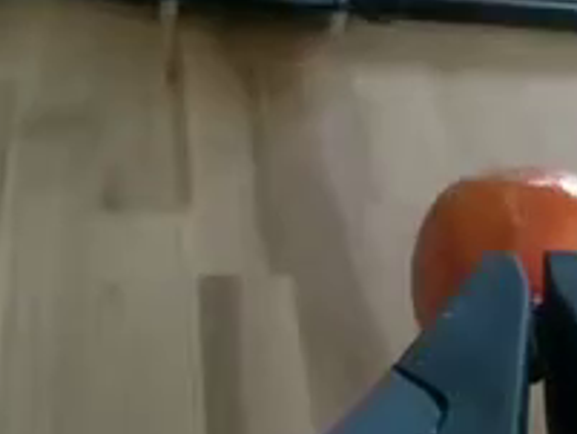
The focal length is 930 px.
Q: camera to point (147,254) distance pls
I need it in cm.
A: Depth: 46 cm.
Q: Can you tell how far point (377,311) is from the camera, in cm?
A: 45 cm.
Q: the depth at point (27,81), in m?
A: Point (27,81) sits about 0.53 m away.
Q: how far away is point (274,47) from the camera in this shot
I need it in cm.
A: It's roughly 58 cm from the lens.
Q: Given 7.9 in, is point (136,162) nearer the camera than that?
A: No.
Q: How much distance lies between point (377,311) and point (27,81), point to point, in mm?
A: Approximately 230 mm.
